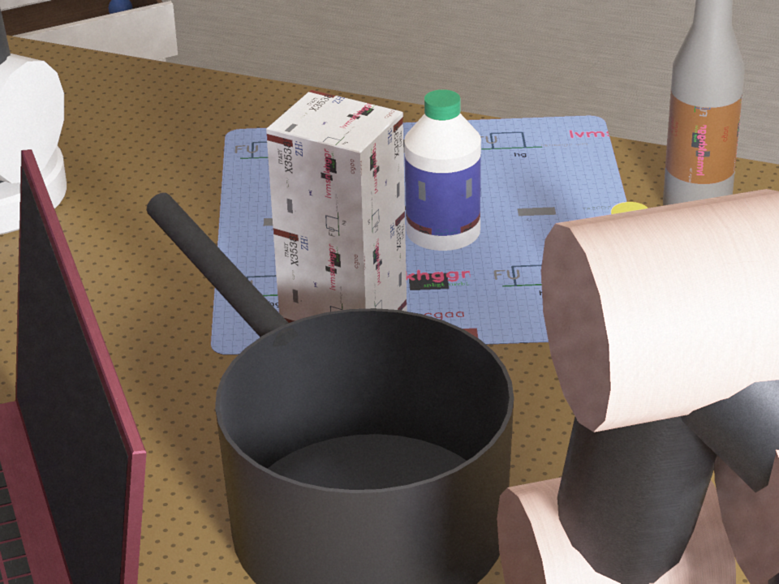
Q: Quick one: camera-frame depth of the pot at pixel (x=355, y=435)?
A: Approximately 1.39 m
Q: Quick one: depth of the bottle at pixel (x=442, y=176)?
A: Approximately 1.56 m
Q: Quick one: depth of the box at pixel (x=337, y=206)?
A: Approximately 1.38 m
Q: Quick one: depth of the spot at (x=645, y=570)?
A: Approximately 1.02 m
